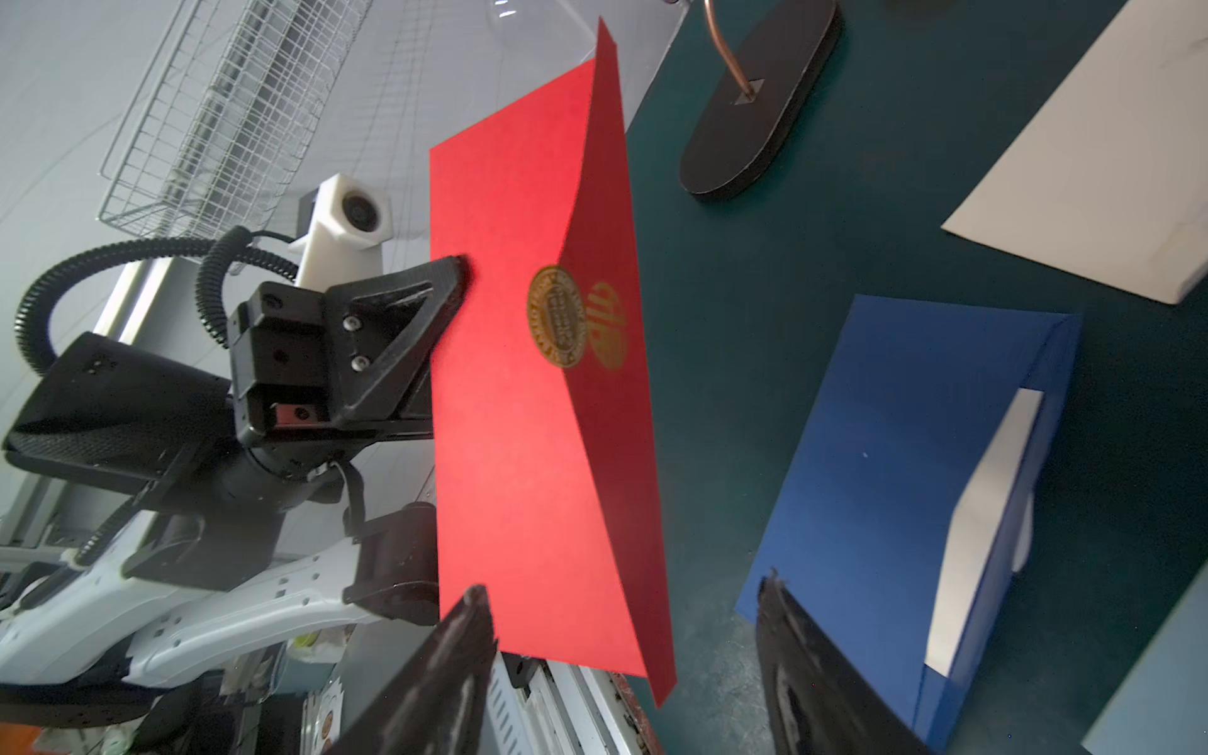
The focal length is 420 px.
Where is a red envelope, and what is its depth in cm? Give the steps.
Pixel: (547, 480)
Edge pixels: (509, 106), (560, 661)
Apparent span = √((560 − 509)² + (661 − 106)²) = 557 px
True span ≈ 20.6 cm
Distance = focal length × true span ÷ apparent span = 420 × 20.6 ÷ 557 = 15.5 cm
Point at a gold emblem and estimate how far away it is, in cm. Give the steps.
Pixel: (606, 316)
Edge pixels: (603, 282), (609, 369)
Apparent span = √((609 − 603)² + (369 − 282)²) = 87 px
True span ≈ 2.8 cm
Distance = focal length × true span ÷ apparent span = 420 × 2.8 ÷ 87 = 13.5 cm
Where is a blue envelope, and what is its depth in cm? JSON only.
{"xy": [941, 394], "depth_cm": 24.1}
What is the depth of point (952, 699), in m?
0.196
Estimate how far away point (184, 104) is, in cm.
45.1
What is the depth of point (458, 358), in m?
0.180
